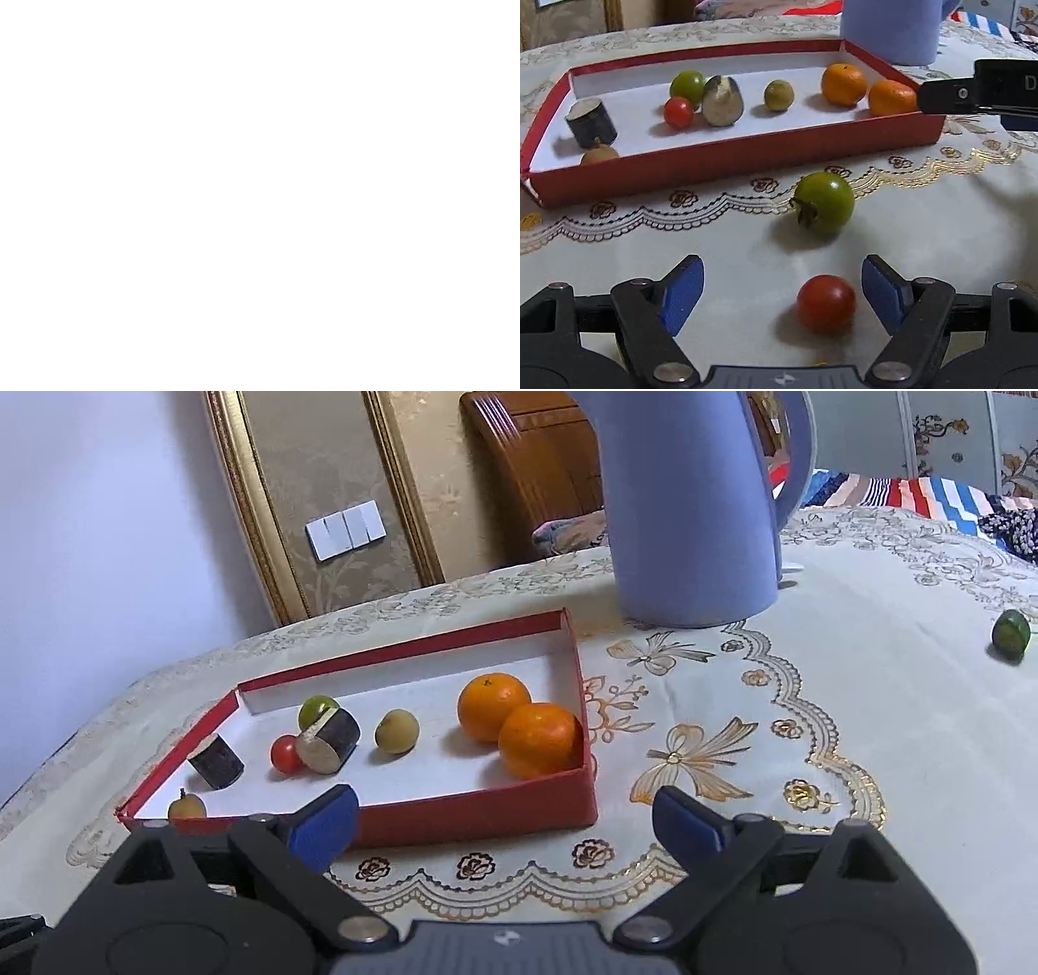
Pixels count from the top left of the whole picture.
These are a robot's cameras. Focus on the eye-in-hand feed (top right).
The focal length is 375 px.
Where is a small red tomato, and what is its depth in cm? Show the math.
Position in the image: (677, 112)
Edge pixels: (663, 118), (692, 108)
Size in the image = sqrt((692 - 663)^2 + (118 - 108)^2) = 31 px
True size: about 2.5 cm
Distance = focal length * true size / size in the image = 375 * 2.5 / 31 = 30.2 cm
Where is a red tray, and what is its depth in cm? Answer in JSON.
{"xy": [732, 152], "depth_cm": 23.3}
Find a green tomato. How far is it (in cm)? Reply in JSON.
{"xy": [823, 203], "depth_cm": 19.7}
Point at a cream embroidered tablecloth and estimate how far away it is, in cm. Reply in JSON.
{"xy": [936, 240], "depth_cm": 20.7}
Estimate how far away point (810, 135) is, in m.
0.245
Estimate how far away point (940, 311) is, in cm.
8.0
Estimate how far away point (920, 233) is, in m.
0.213
